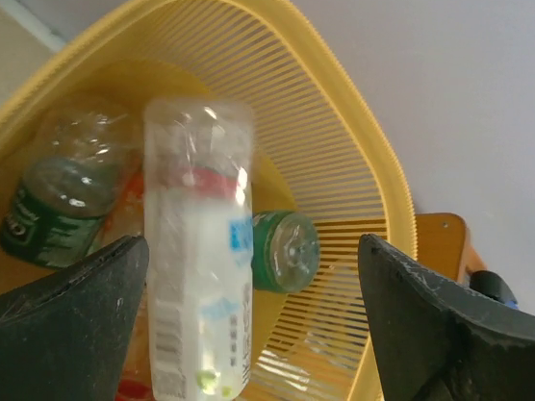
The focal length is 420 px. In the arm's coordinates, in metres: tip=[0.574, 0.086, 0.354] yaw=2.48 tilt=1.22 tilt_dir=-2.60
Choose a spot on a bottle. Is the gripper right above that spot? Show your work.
Bottle: at (72, 179)
Spot straight below the gripper: (13, 258)
Gap right in the picture ≈ -0.015 m, after correcting for the viewing angle (in raw pixels, the point is right of the landing spot)
Gap up in the picture ≈ 0.044 m
Picture right, in the arm's axes = (cos(yaw), sin(yaw)) = (cos(2.48), sin(2.48)) = (-0.789, 0.614)
Picture up, in the arm's axes = (-sin(yaw), cos(yaw)) = (-0.614, -0.789)
Move = gap right × picture right + gap up × picture up = -0.015 × (-0.789, 0.614) + 0.044 × (-0.614, -0.789) = (-0.015, -0.044) m
Target = tip + move = (0.574, 0.086) + (-0.015, -0.044) = (0.559, 0.042) m
Distance to move = √((-0.015)² + (-0.044)²) = 0.046 m
Lined up (within 0.02 m)? 0.046 ≥ 0.02, so no
